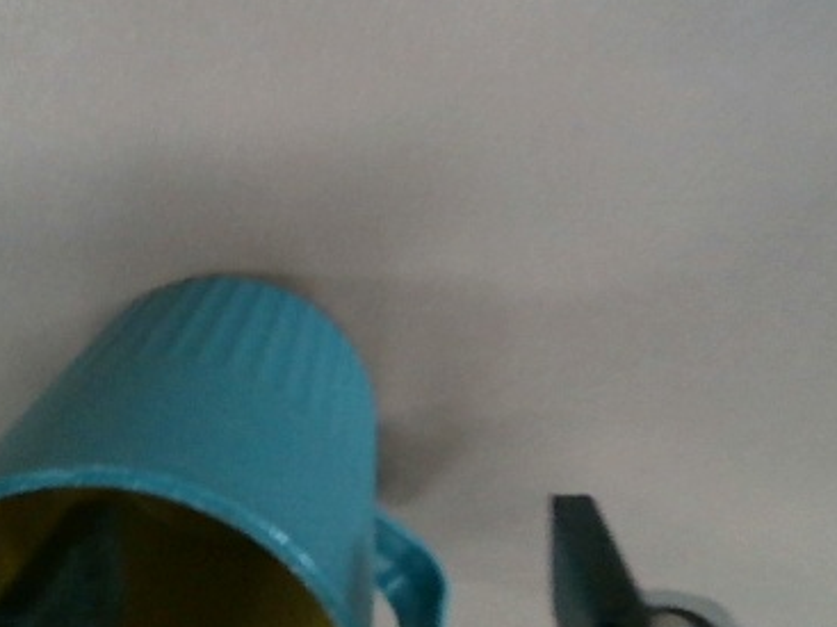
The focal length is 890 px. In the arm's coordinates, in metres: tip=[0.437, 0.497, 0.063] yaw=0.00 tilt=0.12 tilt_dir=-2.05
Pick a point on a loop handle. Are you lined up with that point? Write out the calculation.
Loop handle: pixel (411, 609)
Going straight down, the gripper lands at: (355, 418)
Offset right in the picture ≈ 0.013 m
Offset up in the picture ≈ -0.041 m
Picture right, in the arm's axes = (cos(yaw), sin(yaw)) = (cos(0.00), sin(0.00)) = (1.000, 0.000)
Picture up, in the arm's axes = (-sin(yaw), cos(yaw)) = (0.000, 1.000)
Move = offset right × picture right + offset up × picture up = 0.013 × (1.000, 0.000) + (-0.041) × (0.000, 1.000) = (0.013, -0.041) m
Target = tip + move = (0.437, 0.497) + (0.013, -0.041) = (0.450, 0.456) m
Distance to move = √(0.013² + (-0.041)²) = 0.043 m
Lined up (within 0.02 m)? 0.043 ≥ 0.02, so no
